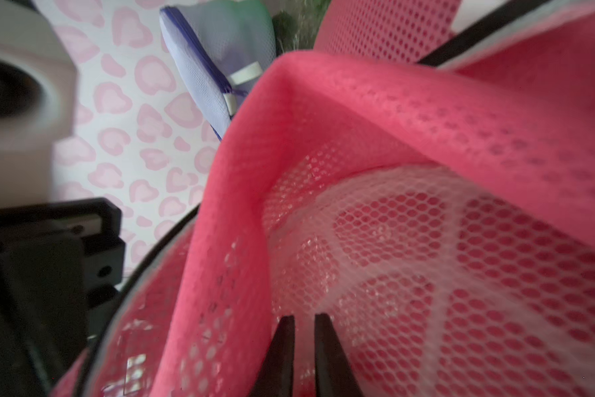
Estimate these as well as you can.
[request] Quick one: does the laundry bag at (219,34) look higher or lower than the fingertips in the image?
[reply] higher
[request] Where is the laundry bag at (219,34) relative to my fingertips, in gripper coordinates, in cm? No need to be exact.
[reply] 9 left; 13 up; 24 forward
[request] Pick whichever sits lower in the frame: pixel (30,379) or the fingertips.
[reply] pixel (30,379)
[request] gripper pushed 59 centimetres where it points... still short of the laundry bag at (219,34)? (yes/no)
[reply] no
